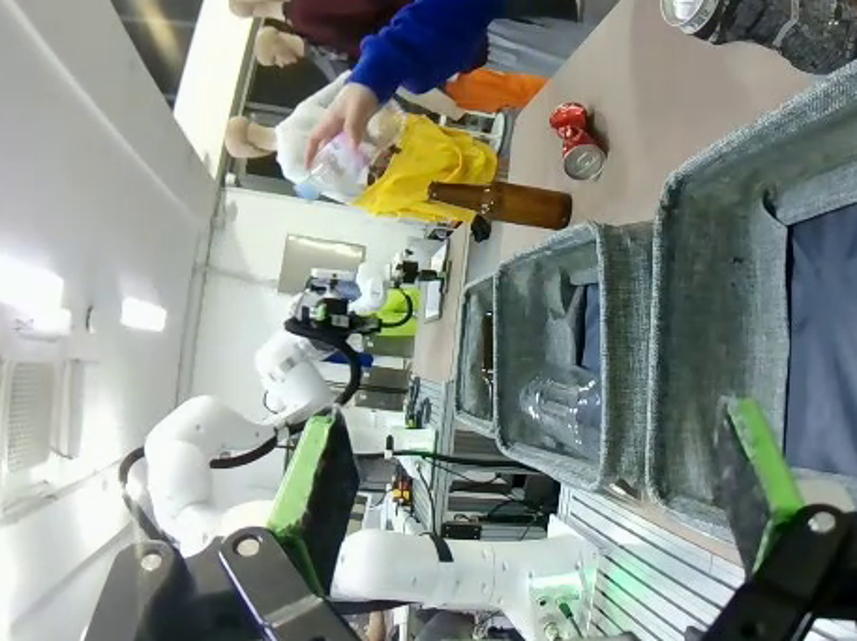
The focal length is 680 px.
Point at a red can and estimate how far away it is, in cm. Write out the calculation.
Pixel: (571, 117)
Endpoints: (567, 104), (589, 178)
Span in the image = √((589 - 567)² + (178 - 104)²) = 77 px
Actual span ≈ 9.9 cm
Distance = focal length · actual span / span in the image = 680 · 9.9 / 77 = 87.4 cm
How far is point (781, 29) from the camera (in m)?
0.367
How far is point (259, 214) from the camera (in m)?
5.301
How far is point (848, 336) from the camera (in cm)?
36.3
